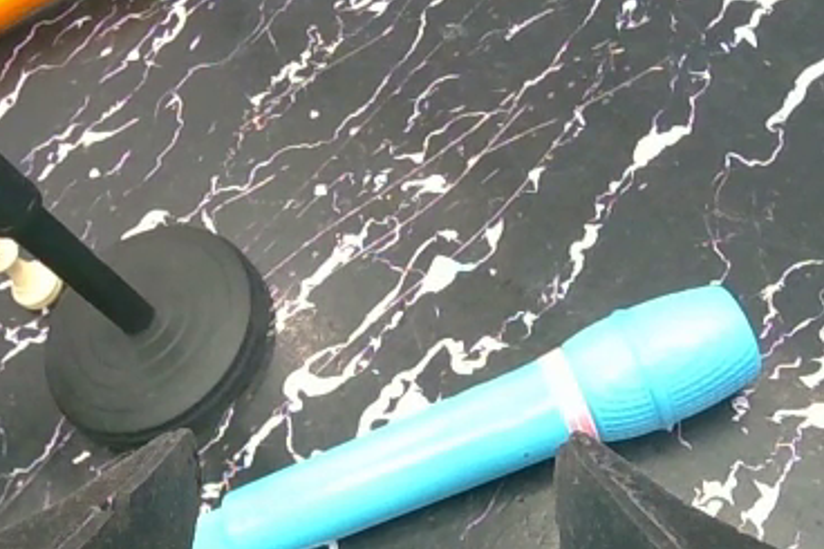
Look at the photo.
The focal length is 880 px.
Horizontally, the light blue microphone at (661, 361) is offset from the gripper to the right.
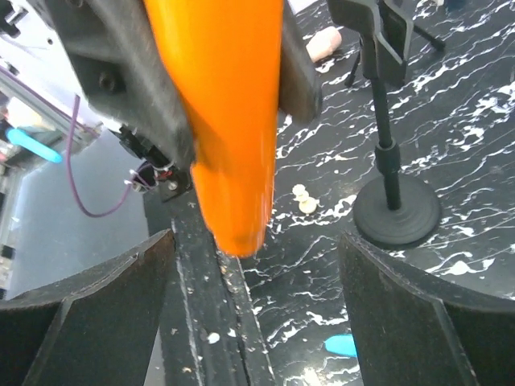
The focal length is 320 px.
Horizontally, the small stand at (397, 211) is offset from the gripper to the right.
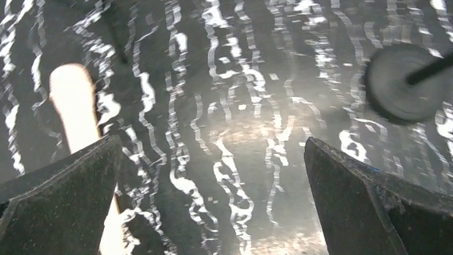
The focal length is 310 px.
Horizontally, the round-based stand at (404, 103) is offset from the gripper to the right.
